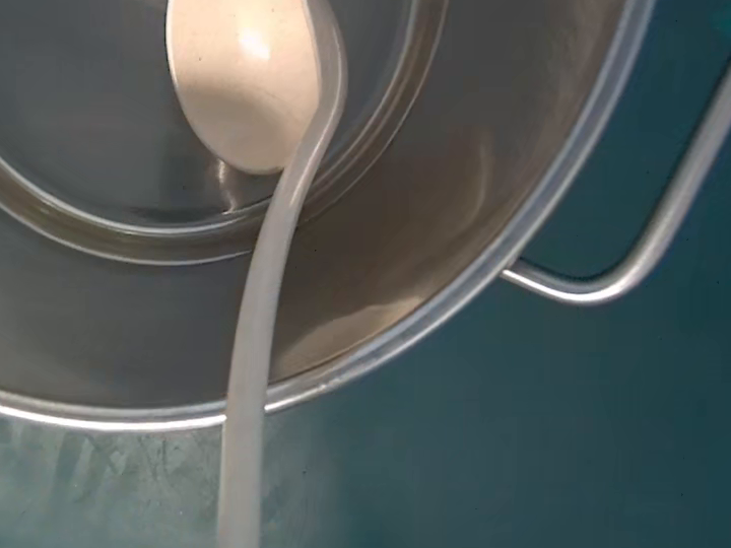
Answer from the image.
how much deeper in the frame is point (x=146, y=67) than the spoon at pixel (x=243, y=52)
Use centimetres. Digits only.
6.2
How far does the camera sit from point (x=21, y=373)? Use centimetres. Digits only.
17.5
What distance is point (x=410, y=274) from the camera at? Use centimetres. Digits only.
21.5
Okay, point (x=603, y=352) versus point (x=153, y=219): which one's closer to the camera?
point (x=153, y=219)
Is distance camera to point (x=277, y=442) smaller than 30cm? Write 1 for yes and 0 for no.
0
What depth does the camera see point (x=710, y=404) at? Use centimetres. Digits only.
42.9
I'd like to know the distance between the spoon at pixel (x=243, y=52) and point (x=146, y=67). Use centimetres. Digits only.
8.7
